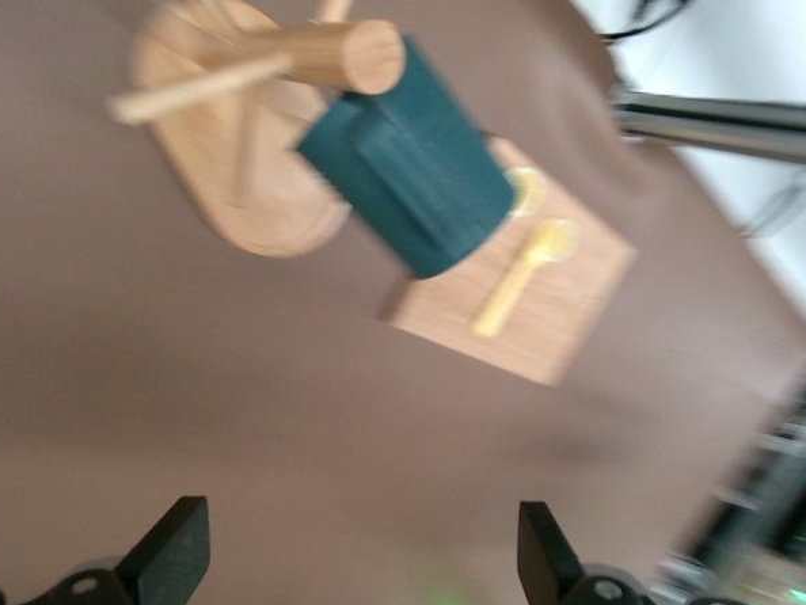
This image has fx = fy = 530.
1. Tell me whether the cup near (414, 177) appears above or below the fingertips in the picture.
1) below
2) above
2) above
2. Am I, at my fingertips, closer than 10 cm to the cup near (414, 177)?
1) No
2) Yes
1) No
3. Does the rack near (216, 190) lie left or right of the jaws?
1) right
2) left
2) left
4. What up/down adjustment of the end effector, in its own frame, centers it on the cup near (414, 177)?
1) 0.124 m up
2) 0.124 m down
1) 0.124 m up
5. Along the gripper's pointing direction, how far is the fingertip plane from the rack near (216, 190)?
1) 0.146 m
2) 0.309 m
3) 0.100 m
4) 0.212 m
2) 0.309 m
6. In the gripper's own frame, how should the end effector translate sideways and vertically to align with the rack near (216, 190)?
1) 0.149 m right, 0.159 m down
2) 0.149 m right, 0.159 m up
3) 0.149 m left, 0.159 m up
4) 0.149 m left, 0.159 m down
3) 0.149 m left, 0.159 m up
